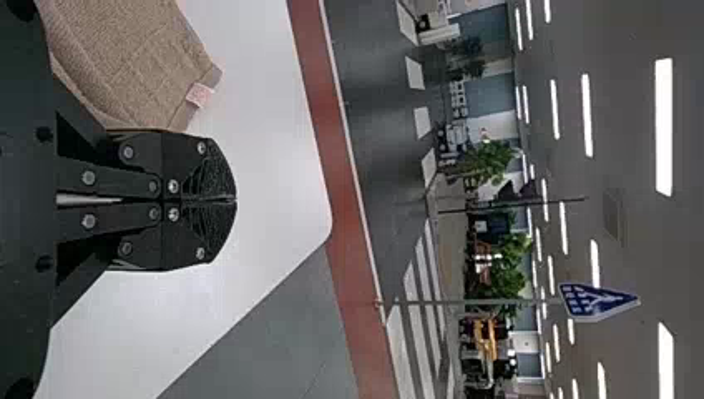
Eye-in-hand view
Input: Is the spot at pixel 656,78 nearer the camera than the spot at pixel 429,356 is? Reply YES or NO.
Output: YES
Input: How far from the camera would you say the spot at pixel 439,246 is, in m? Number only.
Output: 7.05
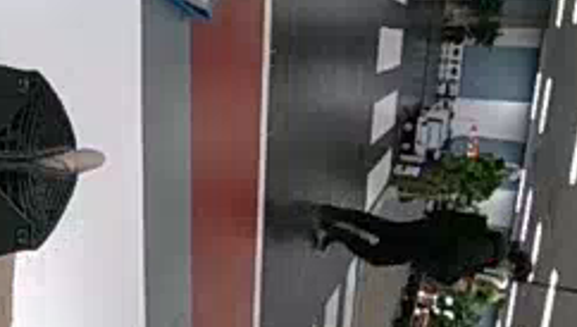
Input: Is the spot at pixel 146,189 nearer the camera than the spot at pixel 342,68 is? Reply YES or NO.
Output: YES
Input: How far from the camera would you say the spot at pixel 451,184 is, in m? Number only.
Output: 8.95
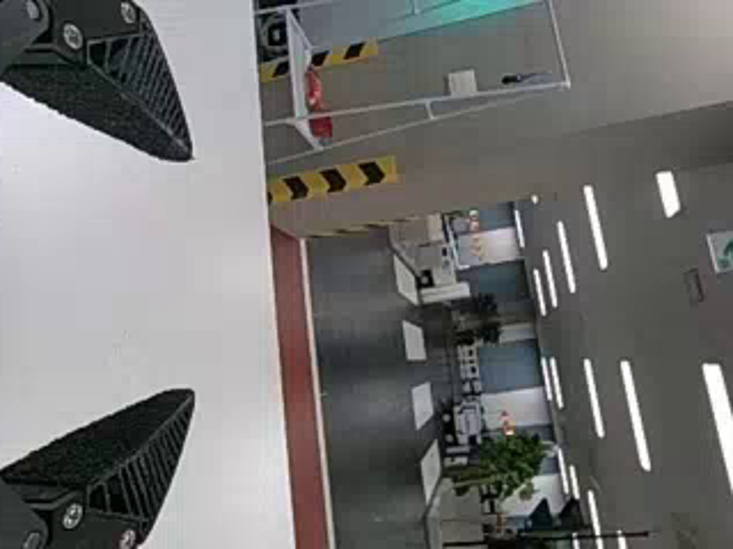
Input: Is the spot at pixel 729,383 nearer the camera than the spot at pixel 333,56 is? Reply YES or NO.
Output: NO
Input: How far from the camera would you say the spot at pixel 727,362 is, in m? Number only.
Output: 3.31
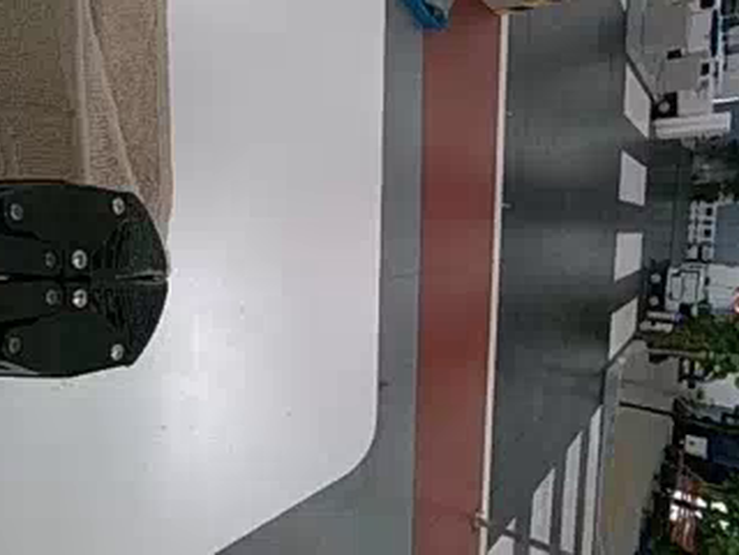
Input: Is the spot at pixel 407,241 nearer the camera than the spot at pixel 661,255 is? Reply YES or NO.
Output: YES
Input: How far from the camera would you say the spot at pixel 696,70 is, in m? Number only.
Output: 7.07
